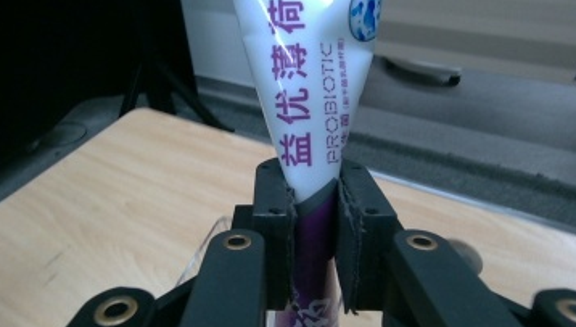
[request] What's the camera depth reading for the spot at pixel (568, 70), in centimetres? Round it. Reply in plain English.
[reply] From the lens, the spot at pixel (568, 70) is about 110 cm away.
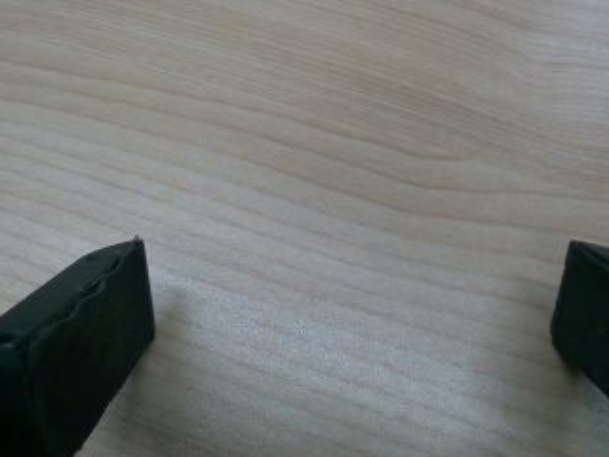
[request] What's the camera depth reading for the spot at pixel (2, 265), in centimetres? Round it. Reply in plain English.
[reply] From the lens, the spot at pixel (2, 265) is about 11 cm away.
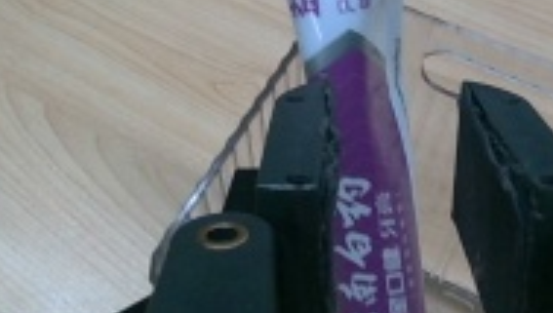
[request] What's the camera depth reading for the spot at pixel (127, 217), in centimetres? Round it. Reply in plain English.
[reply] From the lens, the spot at pixel (127, 217) is about 26 cm away.
